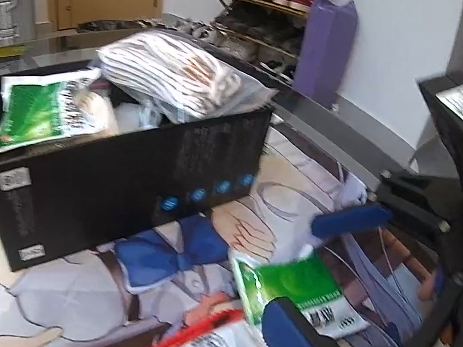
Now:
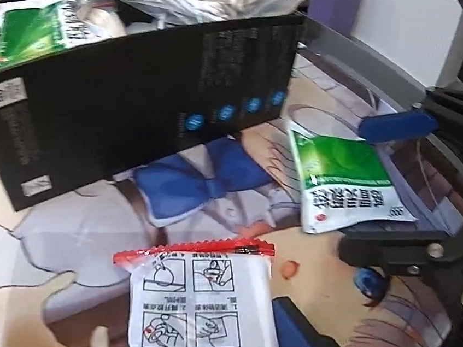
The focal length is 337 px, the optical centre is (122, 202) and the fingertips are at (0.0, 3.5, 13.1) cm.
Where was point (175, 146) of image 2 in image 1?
[152, 222]
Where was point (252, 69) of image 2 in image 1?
[224, 158]
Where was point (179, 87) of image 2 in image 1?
[157, 176]
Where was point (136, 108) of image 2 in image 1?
[121, 193]
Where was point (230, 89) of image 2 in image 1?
[203, 176]
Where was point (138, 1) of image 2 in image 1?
[128, 87]
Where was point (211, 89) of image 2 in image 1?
[185, 176]
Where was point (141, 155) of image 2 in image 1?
[122, 230]
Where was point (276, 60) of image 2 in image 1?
[246, 148]
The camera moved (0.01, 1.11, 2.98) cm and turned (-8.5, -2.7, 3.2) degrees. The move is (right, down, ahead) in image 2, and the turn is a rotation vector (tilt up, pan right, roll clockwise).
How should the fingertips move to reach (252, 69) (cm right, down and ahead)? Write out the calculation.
Match in image 1: (224, 158)
Lens distortion: too large to triangulate
Depth ≈ 16.0 cm
Right of the camera ≈ 7.0 cm
Down from the camera ≈ -7.1 cm
From the fingertips = (right, down, depth) − fingertips = (7.0, -7.1, 16.0) − (0.0, 3.5, 13.1) = (7.0, -10.6, 2.9) cm
If I closed now, would that point be between the fingertips? no
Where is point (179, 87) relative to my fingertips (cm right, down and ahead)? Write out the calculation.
Match in image 1: (157, 176)
Lens distortion: too large to triangulate
Depth ≈ 15.0 cm
Right of the camera ≈ 2.7 cm
Down from the camera ≈ -5.4 cm
From the fingertips = (right, down, depth) − fingertips = (2.7, -5.4, 15.0) − (0.0, 3.5, 13.1) = (2.7, -8.9, 1.9) cm
If I closed now, would that point be between the fingertips? no
